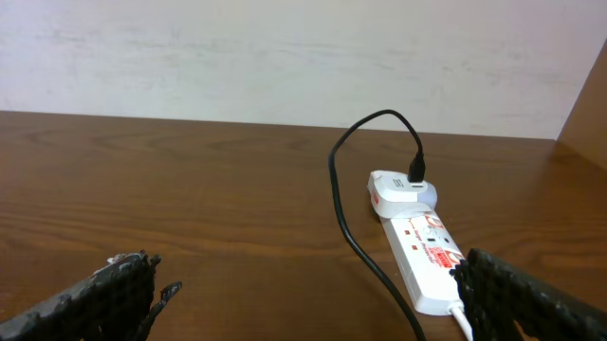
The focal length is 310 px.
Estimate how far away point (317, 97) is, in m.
0.603
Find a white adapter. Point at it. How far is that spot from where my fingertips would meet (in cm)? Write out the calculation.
Where the fingertips would meet: pixel (299, 282), depth ≈ 9.5 cm
White adapter: pixel (427, 251), depth ≈ 31.0 cm
Forward = object depth − fingertip depth = 31.0 − 9.5 = 21.5 cm
Right of the fingertips ≈ 12.9 cm
Down from the fingertips ≈ 4.9 cm
Total distance = √(forward² + right² + down²) = √(21.5² + 12.9² + 4.9²) = 25.5 cm
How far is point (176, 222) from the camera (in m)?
0.362
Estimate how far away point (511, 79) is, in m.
0.594
